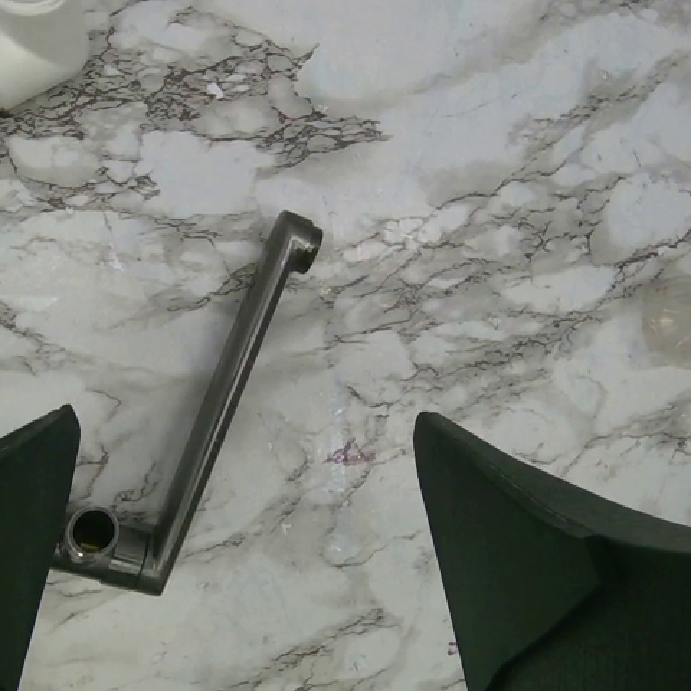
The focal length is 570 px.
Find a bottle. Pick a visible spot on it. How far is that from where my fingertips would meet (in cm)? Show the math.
Where the fingertips would meet: at (245, 424), depth ≈ 14.9 cm
Bottle: at (684, 320), depth ≈ 31.8 cm
Ahead = object depth - fingertip depth = 31.8 - 14.9 = 16.9 cm
Right of the fingertips ≈ 24.2 cm
Down from the fingertips ≈ -3.7 cm
Straight-line distance = sqrt(ahead^2 + right^2 + down^2) = sqrt(16.9^2 + 24.2^2 + (-3.7)^2) = 29.7 cm
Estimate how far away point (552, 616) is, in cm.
7.9
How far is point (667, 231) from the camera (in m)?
0.34
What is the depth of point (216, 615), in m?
0.30
